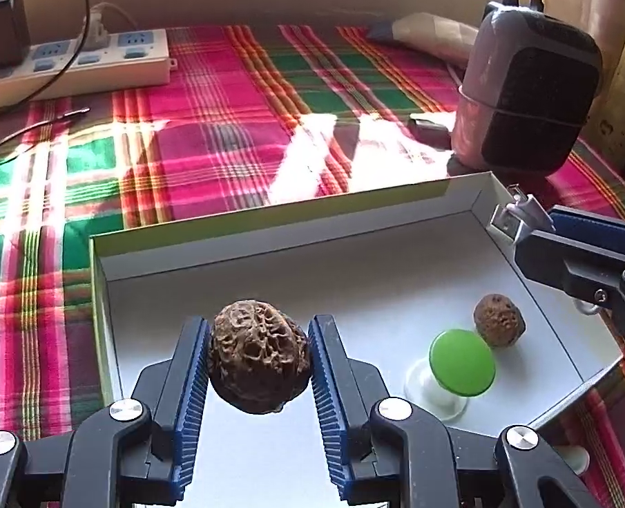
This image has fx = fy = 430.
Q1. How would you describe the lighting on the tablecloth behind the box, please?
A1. Bright, patchy sunlight with shadows

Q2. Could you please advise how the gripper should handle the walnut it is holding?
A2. Keep a steady, moderate grip on both sides so the rounded walnut neither slips nor cracks.

Q3. The spot at (174,263) is how far from the tray at (328,233), in mm? A rough figure will do.
A3. 85 mm.

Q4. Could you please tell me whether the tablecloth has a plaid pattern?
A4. Yes, the tablecloth has a plaid pattern.

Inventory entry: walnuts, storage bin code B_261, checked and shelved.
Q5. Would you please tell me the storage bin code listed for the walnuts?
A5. B_261

